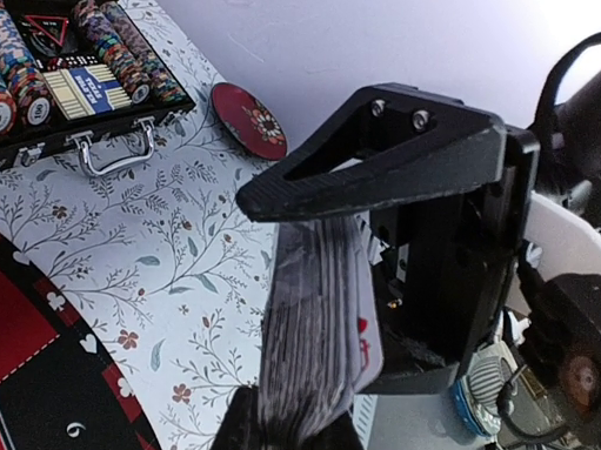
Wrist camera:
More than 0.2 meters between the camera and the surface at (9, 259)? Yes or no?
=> Yes
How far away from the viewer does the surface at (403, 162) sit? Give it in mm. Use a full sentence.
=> The camera sees the surface at (403, 162) at a depth of 110 millimeters.
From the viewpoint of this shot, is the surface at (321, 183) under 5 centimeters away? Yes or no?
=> No
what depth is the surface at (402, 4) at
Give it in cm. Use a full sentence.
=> The camera is separated from the surface at (402, 4) by 58.4 centimeters.
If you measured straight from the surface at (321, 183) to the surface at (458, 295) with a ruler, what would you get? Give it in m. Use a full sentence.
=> The segment joining the surface at (321, 183) and the surface at (458, 295) has a length of 0.078 meters.
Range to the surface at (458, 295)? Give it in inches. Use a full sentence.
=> The estimated depth of the surface at (458, 295) from the camera is 5.9 inches.
